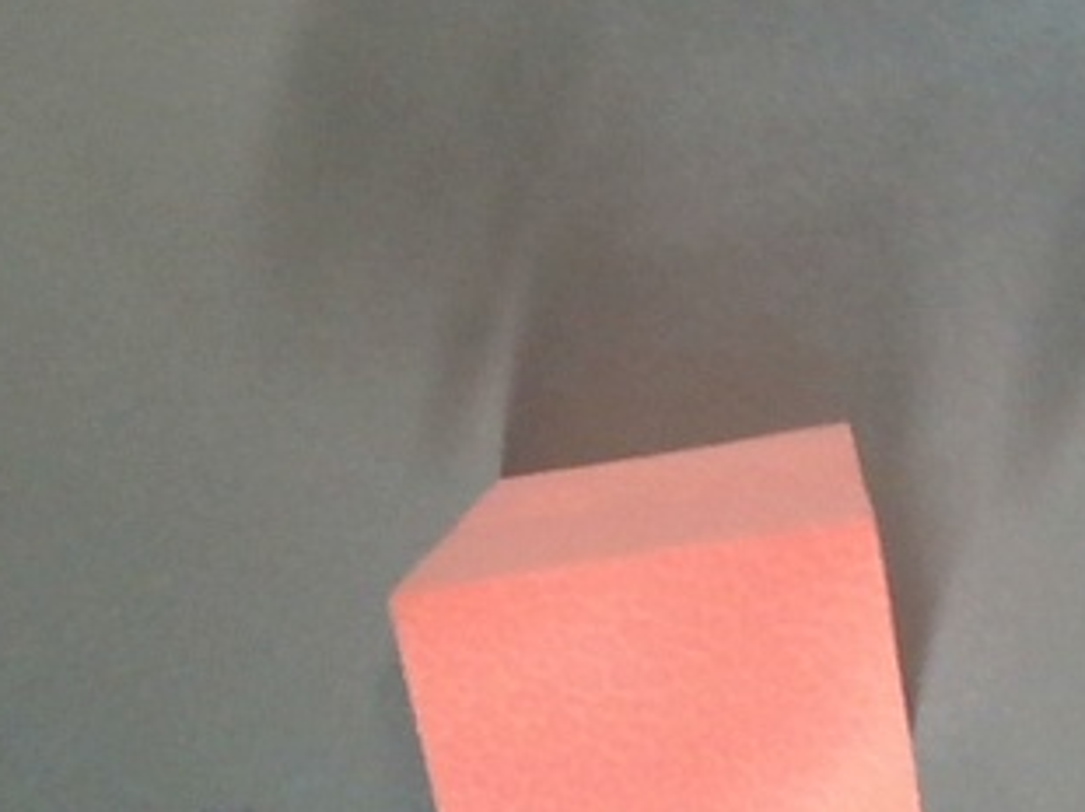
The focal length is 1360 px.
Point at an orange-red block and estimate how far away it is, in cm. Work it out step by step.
Pixel: (673, 736)
Edges: (429, 776), (905, 696)
Apparent size = √((905 − 429)² + (776 − 696)²) = 483 px
Physical size ≈ 6.0 cm
Depth = focal length × physical size / apparent size = 1360 × 6.0 / 483 = 16.9 cm
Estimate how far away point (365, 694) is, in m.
0.231
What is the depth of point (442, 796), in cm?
16.9
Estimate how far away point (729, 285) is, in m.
0.219
